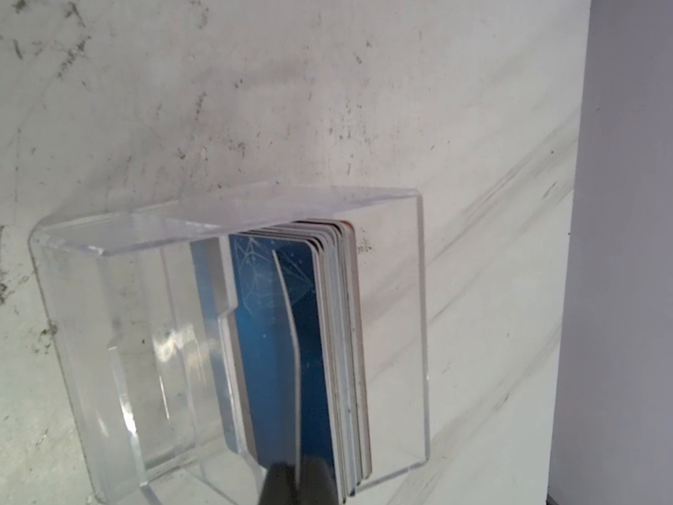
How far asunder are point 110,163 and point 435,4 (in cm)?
17.3

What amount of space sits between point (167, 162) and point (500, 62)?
199 millimetres

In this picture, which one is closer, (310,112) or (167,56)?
(167,56)

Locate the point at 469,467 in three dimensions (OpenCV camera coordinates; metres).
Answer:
(0.090, 0.140, 0.311)

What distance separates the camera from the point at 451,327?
272mm

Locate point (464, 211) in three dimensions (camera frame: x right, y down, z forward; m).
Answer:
(0.074, -0.023, 0.259)

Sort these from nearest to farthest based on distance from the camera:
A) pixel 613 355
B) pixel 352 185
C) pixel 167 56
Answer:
pixel 167 56, pixel 352 185, pixel 613 355

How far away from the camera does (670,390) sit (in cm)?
37.2

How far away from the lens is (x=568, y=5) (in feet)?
0.924

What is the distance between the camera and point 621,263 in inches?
14.76

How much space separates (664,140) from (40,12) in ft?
1.293

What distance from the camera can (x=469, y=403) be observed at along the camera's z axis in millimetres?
297

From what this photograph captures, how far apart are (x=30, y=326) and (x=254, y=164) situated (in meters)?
0.100

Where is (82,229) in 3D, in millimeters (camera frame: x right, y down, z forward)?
(-90, -8, 140)

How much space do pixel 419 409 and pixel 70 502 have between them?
189 millimetres

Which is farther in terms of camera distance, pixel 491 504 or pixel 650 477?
pixel 650 477

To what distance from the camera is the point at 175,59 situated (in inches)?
5.92

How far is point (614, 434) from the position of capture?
0.411 metres

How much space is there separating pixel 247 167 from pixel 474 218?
0.493 feet

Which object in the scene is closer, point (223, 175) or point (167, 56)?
point (167, 56)

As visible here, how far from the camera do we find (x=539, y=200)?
0.302 m

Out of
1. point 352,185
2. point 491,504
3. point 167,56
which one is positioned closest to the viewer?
point 167,56

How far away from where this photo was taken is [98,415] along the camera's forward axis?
0.507ft
